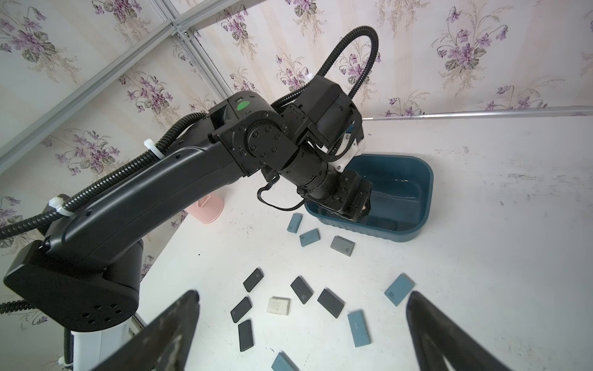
Q1. Which direction, right or left, do you sweep the white eraser seen at (279, 305) to get it closer to the gripper, as the camera sees it?
A1. Right.

Q2. If I nudge the grey eraser seen at (340, 245) horizontally to decrease its separation from the gripper, does it move left or right?
A2. Left.

Q3. To close the sideways distance to the white eraser seen at (279, 305), should the arm shift left or right as seen by the wrist camera?
A3. Left.

